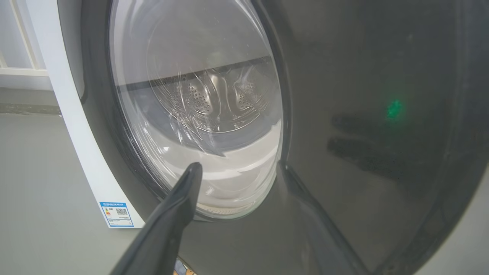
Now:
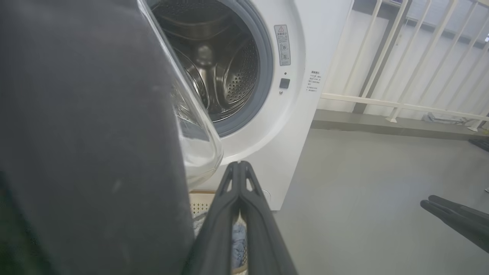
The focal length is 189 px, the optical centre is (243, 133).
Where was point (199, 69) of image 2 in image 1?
[212, 76]
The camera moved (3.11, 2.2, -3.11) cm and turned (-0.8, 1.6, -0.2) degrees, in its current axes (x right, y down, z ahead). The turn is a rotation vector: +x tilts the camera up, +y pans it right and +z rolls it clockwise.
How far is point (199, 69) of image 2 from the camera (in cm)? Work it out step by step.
Same point in image 1: (212, 76)
Lens distortion: small
With the camera's turn undone = (212, 76) rotated by (0.8, -1.6, 0.2) degrees = (207, 73)
Shift in x = 207 - 199 = 8 px, too small to triangulate
Depth by eye ≈ 67.7 cm
